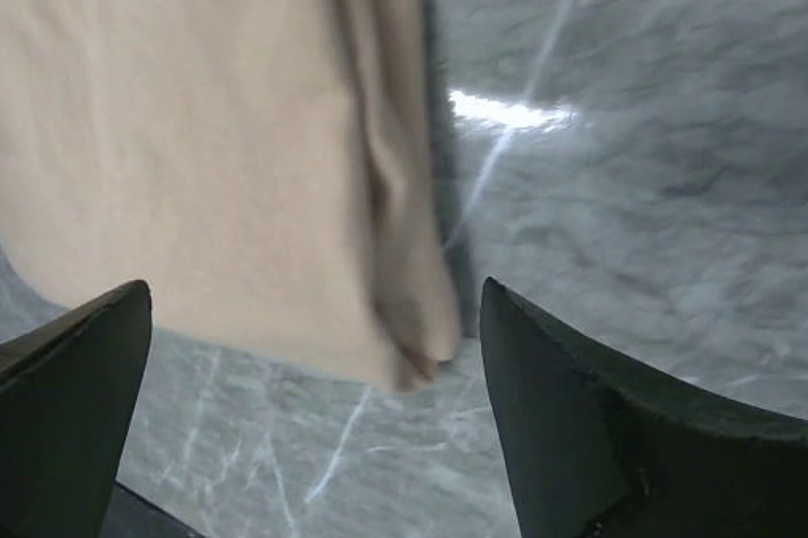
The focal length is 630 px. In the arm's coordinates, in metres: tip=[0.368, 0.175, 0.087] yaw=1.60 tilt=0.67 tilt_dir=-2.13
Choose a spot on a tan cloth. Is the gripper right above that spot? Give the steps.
Tan cloth: at (171, 26)
Where the gripper would land: (420, 201)
Error right in the image ≈ -0.082 m
Error up in the image ≈ 0.045 m
Image right, in the arm's axes = (cos(yaw), sin(yaw)) = (cos(1.60), sin(1.60)) = (-0.029, 1.000)
Image up, in the arm's axes = (-sin(yaw), cos(yaw)) = (-1.000, -0.029)
Move = error right × image right + error up × image up = -0.082 × (-0.029, 1.000) + 0.045 × (-1.000, -0.029) = (-0.043, -0.083) m
Target = tip + move = (0.368, 0.175) + (-0.043, -0.083) = (0.325, 0.092) m
Distance to move = √((-0.043)² + (-0.083)²) = 0.093 m
Lined up (within 0.02 m)? 0.093 ≥ 0.02, so no
